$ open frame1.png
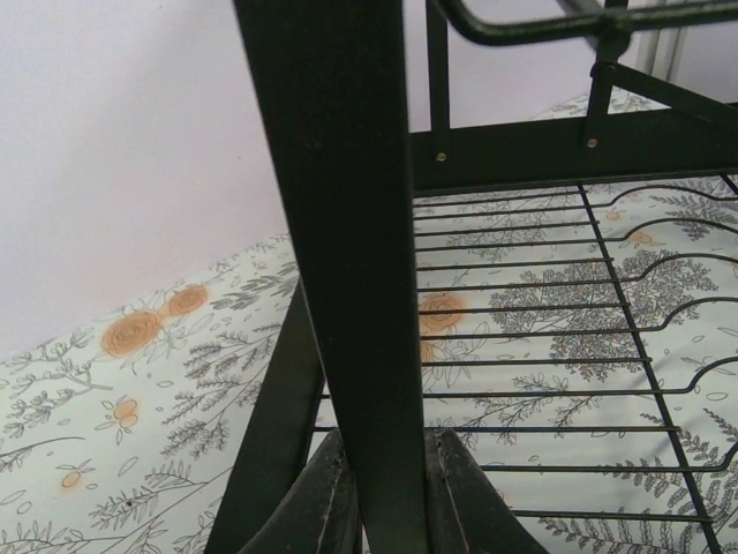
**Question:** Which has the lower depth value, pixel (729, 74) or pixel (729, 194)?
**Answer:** Pixel (729, 194)

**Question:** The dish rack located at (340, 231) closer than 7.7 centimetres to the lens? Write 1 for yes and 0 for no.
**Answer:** 1

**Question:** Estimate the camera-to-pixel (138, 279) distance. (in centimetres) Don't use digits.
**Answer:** Thirty-five centimetres

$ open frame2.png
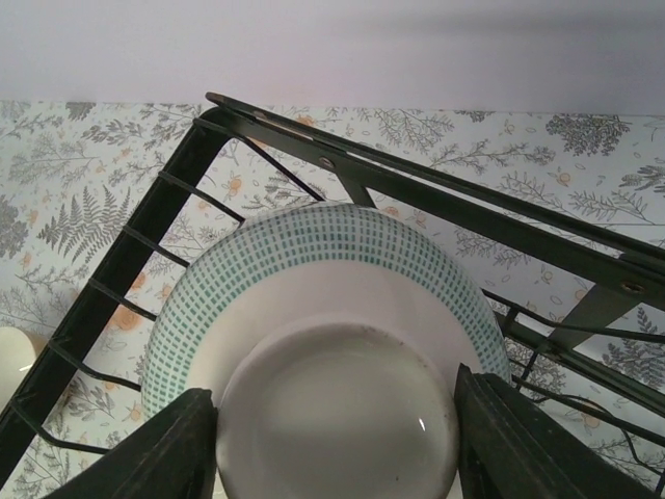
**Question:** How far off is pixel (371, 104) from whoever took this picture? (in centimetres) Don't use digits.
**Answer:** Forty-four centimetres

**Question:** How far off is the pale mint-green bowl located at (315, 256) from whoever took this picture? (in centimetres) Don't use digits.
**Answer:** Eleven centimetres

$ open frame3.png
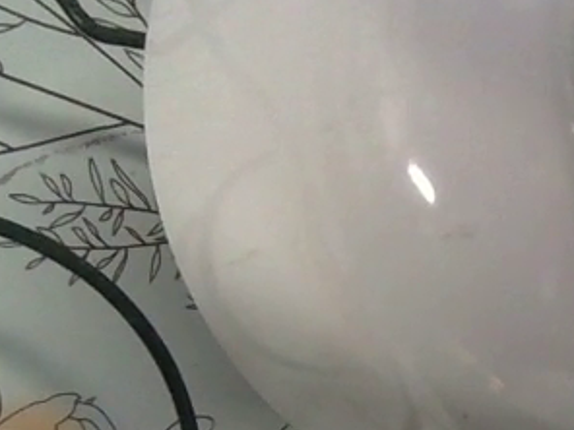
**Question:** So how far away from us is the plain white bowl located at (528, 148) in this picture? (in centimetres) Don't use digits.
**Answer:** Eight centimetres

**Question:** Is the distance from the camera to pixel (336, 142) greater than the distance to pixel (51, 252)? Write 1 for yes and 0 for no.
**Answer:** 0

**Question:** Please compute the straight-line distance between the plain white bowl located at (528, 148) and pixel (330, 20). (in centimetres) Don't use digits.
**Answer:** Two centimetres

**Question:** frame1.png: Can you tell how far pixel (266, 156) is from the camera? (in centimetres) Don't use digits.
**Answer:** Thirty-six centimetres

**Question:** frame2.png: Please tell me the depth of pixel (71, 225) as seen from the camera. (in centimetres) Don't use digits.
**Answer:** Fifty-three centimetres

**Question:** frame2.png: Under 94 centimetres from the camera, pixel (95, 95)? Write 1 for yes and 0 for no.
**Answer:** 1

